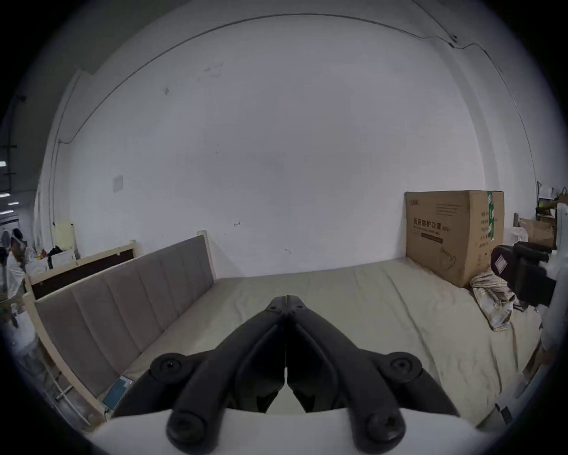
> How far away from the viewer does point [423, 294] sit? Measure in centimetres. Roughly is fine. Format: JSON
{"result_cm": 59}
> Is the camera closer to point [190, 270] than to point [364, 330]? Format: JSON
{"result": false}
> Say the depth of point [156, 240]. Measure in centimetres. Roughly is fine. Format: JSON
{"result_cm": 121}
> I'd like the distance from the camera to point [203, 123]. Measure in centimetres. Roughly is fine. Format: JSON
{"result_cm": 104}
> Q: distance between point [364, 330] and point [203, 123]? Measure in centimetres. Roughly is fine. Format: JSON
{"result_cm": 160}
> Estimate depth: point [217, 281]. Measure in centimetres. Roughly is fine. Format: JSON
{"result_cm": 114}
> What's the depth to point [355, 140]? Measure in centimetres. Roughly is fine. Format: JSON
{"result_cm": 101}
